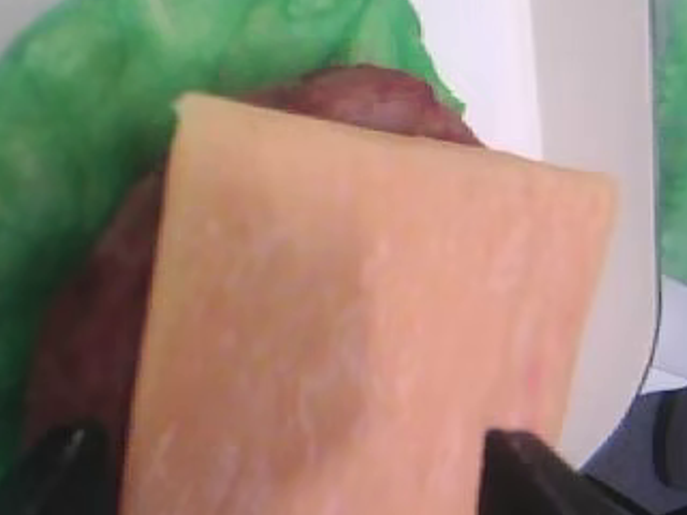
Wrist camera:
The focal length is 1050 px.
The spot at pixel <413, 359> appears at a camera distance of 5.6 in.
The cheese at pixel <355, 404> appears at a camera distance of 5.5 in.
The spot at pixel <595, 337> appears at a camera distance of 10.7 in.
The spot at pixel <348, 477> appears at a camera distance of 5.6 in.
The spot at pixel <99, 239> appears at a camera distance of 5.5 in.
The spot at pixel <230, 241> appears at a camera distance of 4.8 in.
